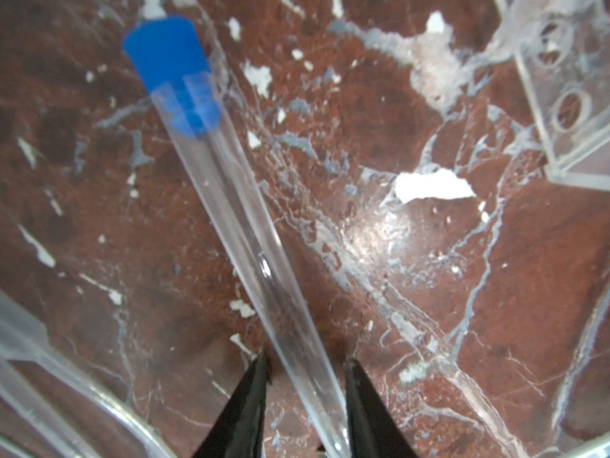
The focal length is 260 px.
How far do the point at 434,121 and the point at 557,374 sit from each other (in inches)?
4.70

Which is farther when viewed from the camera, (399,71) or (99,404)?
(99,404)

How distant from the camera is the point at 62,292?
8.2 cm

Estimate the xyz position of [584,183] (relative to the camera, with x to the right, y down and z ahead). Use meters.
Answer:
(0.088, -0.013, 0.080)

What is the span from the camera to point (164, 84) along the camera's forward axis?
0.063 m

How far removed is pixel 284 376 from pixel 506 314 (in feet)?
0.292

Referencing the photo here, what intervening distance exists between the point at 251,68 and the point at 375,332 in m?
0.092

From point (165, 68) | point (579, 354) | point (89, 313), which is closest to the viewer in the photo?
point (165, 68)

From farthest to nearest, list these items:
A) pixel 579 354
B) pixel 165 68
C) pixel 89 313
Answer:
pixel 579 354, pixel 89 313, pixel 165 68

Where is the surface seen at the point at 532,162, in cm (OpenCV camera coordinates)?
(7.4, -2.0, 8.4)

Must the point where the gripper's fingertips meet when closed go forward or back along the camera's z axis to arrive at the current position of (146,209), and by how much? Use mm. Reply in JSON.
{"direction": "back", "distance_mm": 17}

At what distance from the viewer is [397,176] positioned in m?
0.081

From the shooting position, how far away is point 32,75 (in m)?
0.066

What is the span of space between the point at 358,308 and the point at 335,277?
0.049 ft

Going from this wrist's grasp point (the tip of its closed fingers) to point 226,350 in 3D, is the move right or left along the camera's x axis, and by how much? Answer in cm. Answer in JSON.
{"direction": "left", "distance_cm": 2.8}

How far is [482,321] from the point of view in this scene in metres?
0.100

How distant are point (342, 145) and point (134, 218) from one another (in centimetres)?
6.6

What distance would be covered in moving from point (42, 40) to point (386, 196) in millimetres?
100

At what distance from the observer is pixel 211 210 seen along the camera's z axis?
7.9 cm

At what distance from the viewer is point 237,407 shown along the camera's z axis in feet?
0.231

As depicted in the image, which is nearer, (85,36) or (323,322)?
(85,36)

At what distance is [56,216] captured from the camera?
0.076 meters

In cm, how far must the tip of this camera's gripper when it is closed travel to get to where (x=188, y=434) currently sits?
5.3

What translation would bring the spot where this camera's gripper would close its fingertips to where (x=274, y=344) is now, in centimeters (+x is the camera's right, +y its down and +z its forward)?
(-1.1, -1.1, 0.0)

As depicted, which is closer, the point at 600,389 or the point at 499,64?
the point at 499,64

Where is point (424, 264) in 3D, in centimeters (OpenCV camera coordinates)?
(4.2, 1.2, 9.1)

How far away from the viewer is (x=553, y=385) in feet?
0.370
